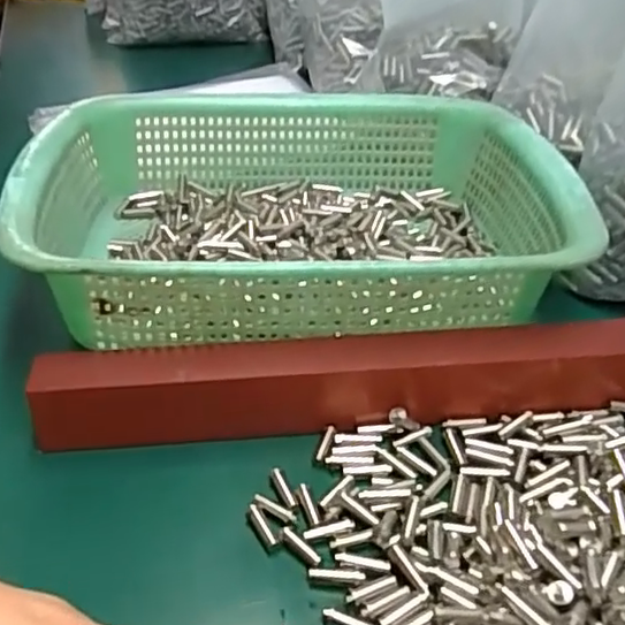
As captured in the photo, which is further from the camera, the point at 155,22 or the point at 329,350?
the point at 155,22

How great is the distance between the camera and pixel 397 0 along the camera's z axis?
55.0 cm

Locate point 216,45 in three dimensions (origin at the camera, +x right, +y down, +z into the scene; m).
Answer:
(-0.114, -0.317, 0.841)

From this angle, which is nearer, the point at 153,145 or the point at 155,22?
the point at 153,145

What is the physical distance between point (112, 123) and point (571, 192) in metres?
0.290

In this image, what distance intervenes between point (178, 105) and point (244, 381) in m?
0.245

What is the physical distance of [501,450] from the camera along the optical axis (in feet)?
1.085

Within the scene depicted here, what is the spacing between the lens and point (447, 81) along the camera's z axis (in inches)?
21.10

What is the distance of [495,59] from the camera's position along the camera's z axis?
54.1 cm

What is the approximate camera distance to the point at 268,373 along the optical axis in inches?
12.64

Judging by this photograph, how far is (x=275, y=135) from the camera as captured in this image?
0.498 meters

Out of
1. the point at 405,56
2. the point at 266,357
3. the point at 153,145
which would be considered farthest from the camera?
the point at 405,56

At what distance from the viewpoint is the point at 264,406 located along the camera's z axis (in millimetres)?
329

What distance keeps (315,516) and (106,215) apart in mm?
265

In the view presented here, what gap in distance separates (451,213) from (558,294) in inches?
3.61

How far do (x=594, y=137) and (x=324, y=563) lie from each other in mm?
274

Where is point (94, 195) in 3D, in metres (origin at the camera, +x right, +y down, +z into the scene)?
(-0.142, -0.077, 0.464)

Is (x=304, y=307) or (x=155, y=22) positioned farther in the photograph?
(x=155, y=22)

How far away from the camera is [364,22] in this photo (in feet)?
2.103

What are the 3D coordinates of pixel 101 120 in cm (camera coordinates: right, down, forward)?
(-13.9, -12.7, 46.7)

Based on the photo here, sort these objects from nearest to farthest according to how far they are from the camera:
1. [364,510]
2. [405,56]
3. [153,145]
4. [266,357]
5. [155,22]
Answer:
1. [364,510]
2. [266,357]
3. [153,145]
4. [405,56]
5. [155,22]

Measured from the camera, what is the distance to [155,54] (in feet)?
2.745

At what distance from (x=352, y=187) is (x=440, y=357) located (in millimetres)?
219
